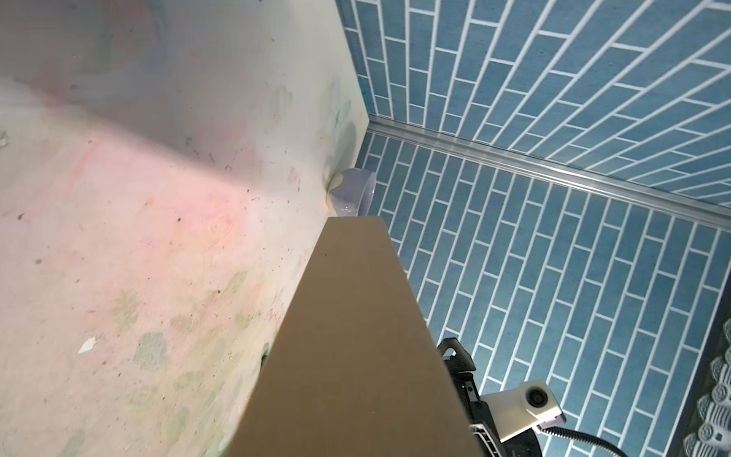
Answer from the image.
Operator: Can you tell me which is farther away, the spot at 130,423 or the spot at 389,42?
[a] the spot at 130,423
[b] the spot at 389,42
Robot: [b]
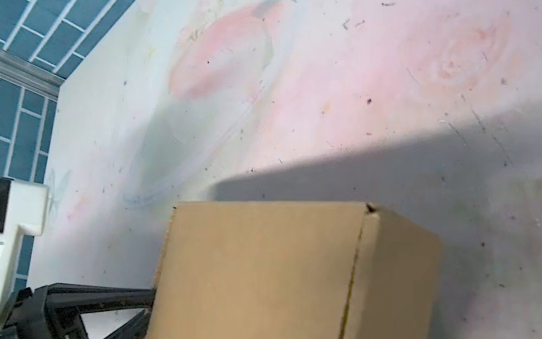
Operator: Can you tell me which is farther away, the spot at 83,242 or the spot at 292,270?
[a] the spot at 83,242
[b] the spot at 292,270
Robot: [a]
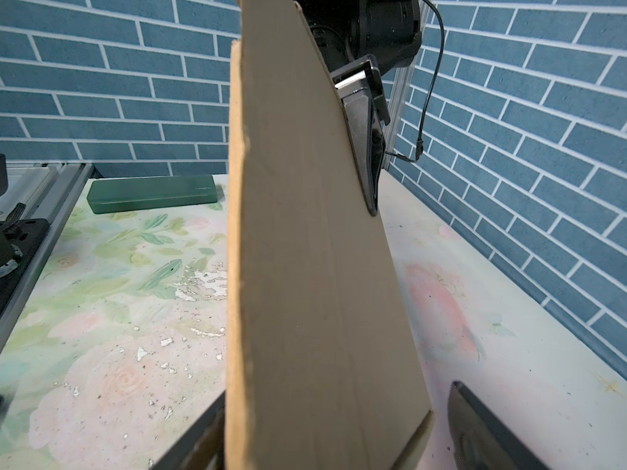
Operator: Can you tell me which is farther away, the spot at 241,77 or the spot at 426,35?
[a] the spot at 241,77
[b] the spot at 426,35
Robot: [b]
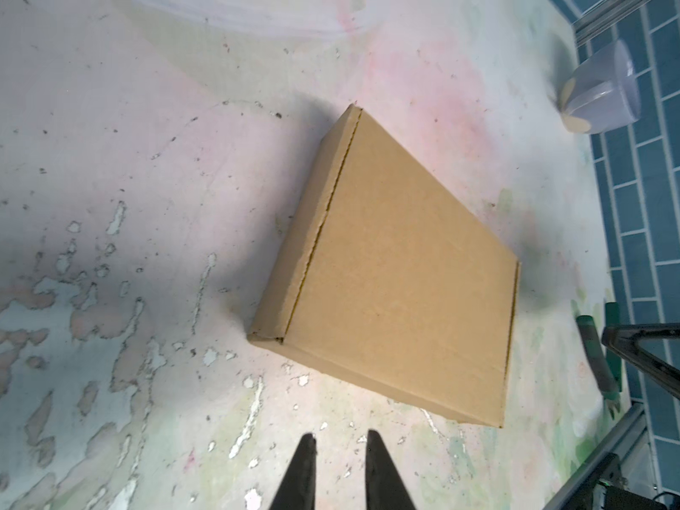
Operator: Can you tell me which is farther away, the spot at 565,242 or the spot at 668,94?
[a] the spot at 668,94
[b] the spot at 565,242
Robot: [a]
